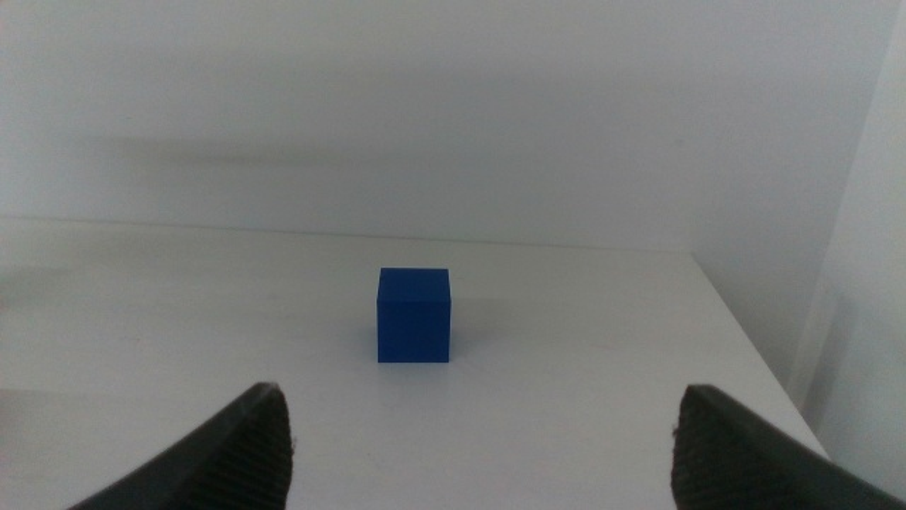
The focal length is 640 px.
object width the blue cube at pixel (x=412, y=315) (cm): 5.0
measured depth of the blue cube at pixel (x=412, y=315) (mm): 435
